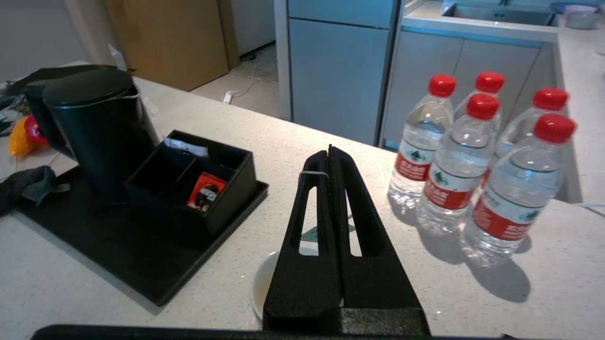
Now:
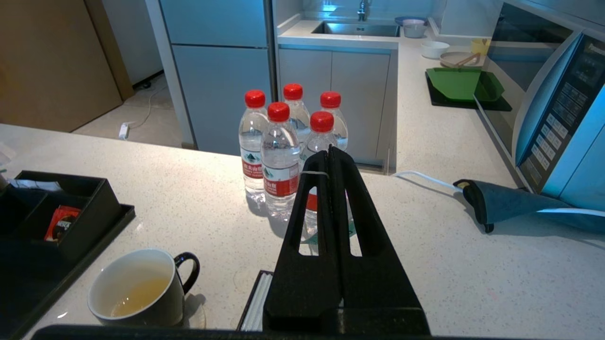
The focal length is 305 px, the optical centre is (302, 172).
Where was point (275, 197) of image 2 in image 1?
[439, 208]
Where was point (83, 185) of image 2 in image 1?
[227, 155]
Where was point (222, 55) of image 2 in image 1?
[339, 33]
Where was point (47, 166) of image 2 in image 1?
[184, 127]
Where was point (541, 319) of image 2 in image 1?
out of view
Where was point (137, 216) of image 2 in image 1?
[269, 196]
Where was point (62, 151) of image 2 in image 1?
[196, 114]
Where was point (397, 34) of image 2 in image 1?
[550, 23]
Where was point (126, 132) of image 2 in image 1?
[230, 100]
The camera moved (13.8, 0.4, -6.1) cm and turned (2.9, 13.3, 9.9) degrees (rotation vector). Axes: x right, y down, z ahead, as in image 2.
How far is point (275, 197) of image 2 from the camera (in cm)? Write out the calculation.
Match in image 1: (439, 208)
Lens distortion: small
With the camera's turn undone = (439, 208) rotated by (-2.9, -13.3, -9.9) degrees = (366, 204)
Disparity in x = 366 − 275 = 91 px
Pixels from centre = 366 − 302 = 64 px
Depth = (focal length × move right − pixels from centre × move ahead) / disparity = (305 × 13.8 − 64 × (-6.1)) / 91 = (4209 − (-390.4)) / 91 = 4599.4 / 91 = 50.5 cm
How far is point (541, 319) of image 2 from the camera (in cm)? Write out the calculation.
Match in image 1: out of view, so can't triangulate
Depth by eye ≈ 38.1 cm
